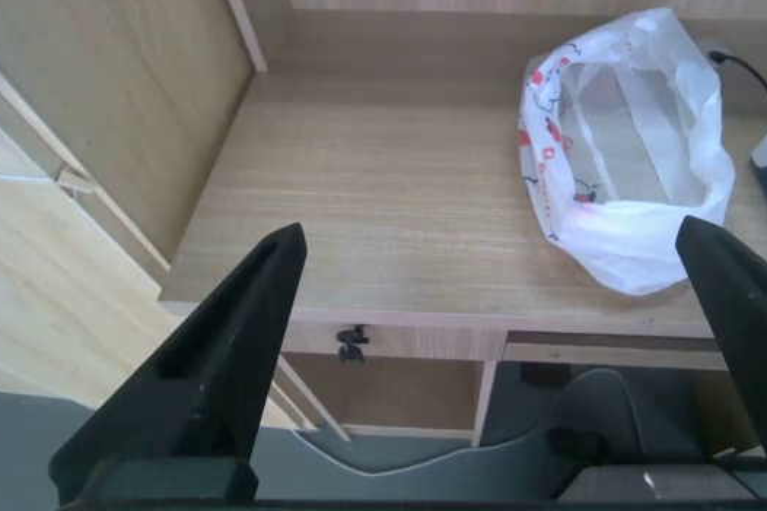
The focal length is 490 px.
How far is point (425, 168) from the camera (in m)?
0.521
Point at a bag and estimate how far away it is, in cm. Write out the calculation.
Location: (627, 165)
Edges: (524, 173), (720, 140)
Size in the image = √((720 - 524)² + (173 - 140)²) = 199 px
Physical size ≈ 20.8 cm
Depth = focal length × physical size / size in the image = 490 × 20.8 / 199 = 51.2 cm
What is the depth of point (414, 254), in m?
0.460
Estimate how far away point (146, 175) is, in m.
0.448
